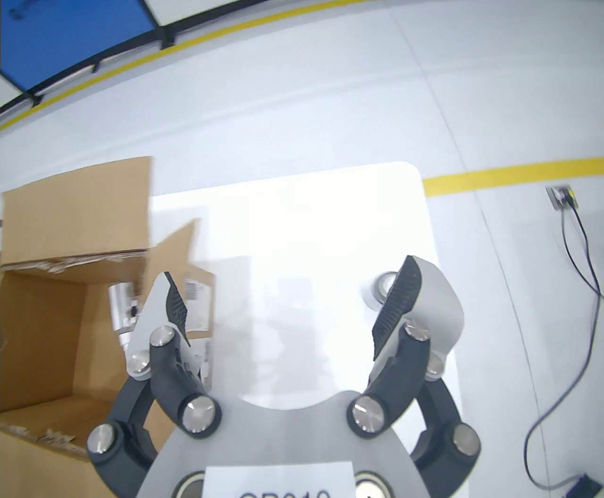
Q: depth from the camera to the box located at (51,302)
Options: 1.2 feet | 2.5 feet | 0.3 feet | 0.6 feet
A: 1.2 feet
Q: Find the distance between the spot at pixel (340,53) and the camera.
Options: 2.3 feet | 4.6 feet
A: 4.6 feet
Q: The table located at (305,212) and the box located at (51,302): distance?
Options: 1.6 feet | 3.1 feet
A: 1.6 feet
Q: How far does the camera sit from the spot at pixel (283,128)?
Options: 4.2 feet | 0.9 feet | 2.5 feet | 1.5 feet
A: 4.2 feet
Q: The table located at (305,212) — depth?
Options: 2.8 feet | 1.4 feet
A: 1.4 feet
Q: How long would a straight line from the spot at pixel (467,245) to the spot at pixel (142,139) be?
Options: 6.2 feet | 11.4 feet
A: 6.2 feet
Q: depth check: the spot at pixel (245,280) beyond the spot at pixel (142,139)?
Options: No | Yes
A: No
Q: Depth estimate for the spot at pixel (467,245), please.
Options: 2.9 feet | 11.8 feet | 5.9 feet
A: 2.9 feet
